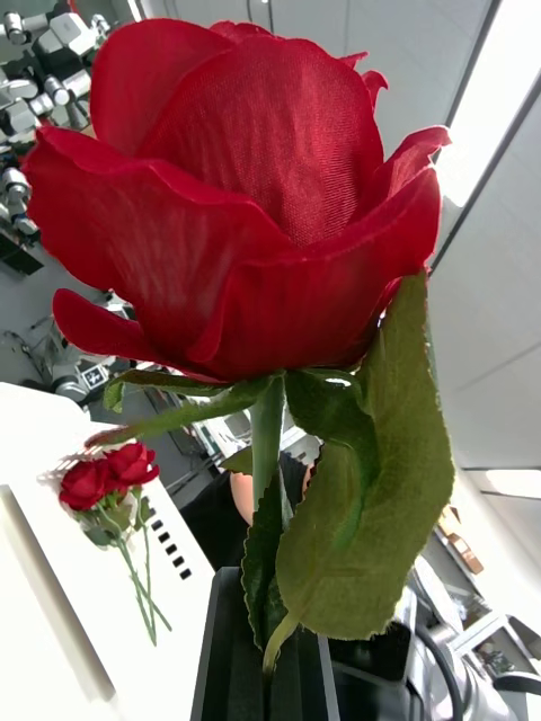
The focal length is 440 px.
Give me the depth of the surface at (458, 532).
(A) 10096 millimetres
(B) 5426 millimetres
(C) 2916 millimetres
(B)
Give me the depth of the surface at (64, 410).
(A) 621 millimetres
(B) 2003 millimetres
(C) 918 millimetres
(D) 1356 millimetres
(C)
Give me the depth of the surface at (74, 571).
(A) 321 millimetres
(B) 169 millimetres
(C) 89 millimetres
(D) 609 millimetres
(D)
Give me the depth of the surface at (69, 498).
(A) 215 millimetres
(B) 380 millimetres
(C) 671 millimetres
(C)
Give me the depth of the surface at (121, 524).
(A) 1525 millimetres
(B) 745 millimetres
(B)
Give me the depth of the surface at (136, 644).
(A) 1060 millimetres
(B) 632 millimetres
(B)
